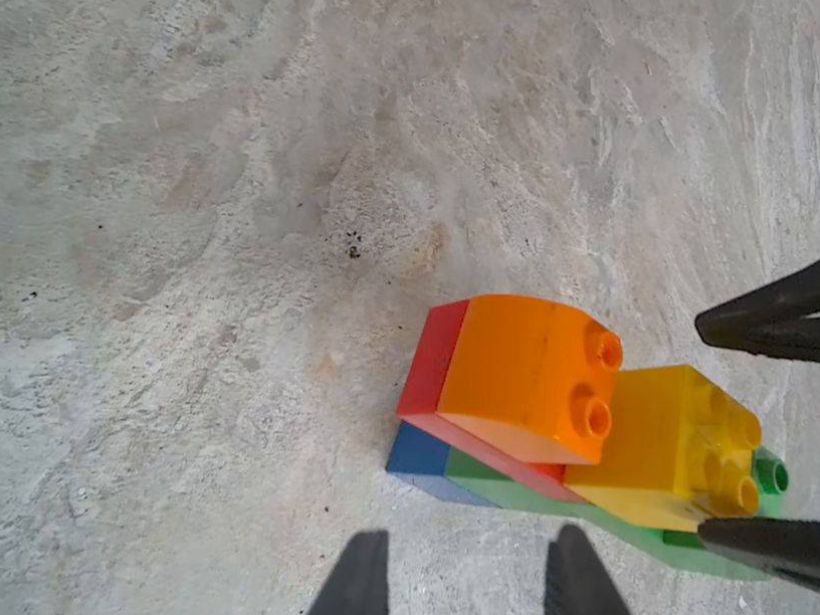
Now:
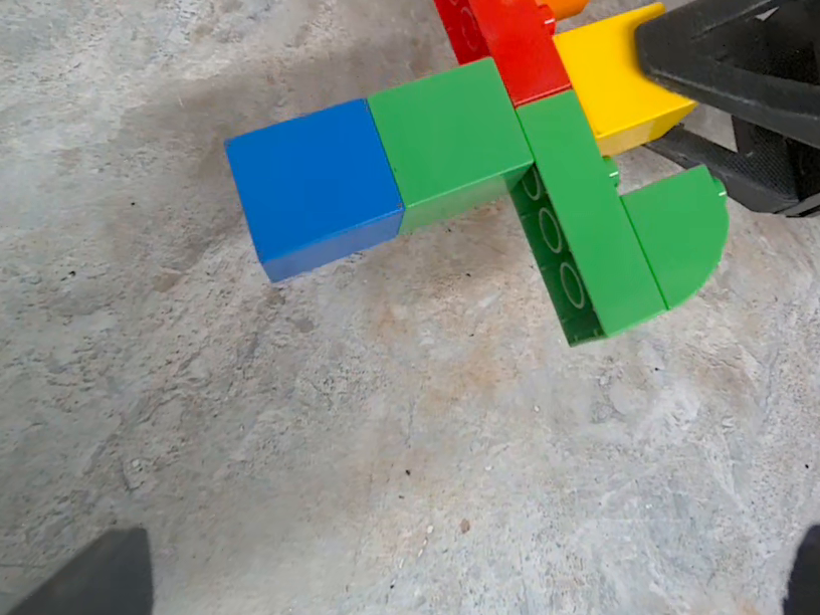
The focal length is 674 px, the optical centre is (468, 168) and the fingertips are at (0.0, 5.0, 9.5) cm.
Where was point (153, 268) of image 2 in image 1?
[114, 296]
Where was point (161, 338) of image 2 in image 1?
[116, 368]
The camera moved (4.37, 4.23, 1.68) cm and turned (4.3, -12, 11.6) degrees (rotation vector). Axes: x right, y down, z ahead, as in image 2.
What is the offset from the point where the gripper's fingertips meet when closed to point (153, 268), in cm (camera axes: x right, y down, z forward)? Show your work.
Same point in image 1: (114, 296)
Lens distortion: small
With the camera's turn undone = (114, 296) rotated by (-4.3, 12, -11.6) degrees = (307, 388)
Parallax in x = 307 − 153 = 154 px
Pixels from centre = 307 − 468 = -161 px
Depth = (focal length × move right − pixels from centre × move ahead) ÷ parallax = (674 × 4.37 − (-161) × 1.68) ÷ 154 = (2945.38 − (-270.48)) ÷ 154 = 3215.86 ÷ 154 = 20.9 cm
Right of the camera ≈ -9.7 cm
Down from the camera ≈ 2.9 cm
Offset = (right, down, depth) − fingertips = (-9.7, 2.9, 20.9) − (0.0, 5.0, 9.5) = (-9.7, -2.1, 11.4) cm
Between the fingers? no
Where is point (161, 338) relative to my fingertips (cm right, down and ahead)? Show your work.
Same point in image 1: (116, 368)
Lens distortion: small
With the camera's turn undone = (116, 368) rotated by (-4.3, 12, -11.6) degrees = (321, 457)
Parallax in x = 321 − 161 = 160 px
Pixels from centre = 321 − 468 = -147 px
Depth = (focal length × move right − pixels from centre × move ahead) ÷ parallax = (674 × 4.37 − (-147) × 1.68) ÷ 160 = (2945.38 − (-246.96)) ÷ 160 = 3192.34 ÷ 160 = 20.0 cm
Right of the camera ≈ -9.1 cm
Down from the camera ≈ 4.7 cm
Offset = (right, down, depth) − fingertips = (-9.1, 4.7, 20.0) − (0.0, 5.0, 9.5) = (-9.1, -0.3, 10.5) cm
Between the fingers? no
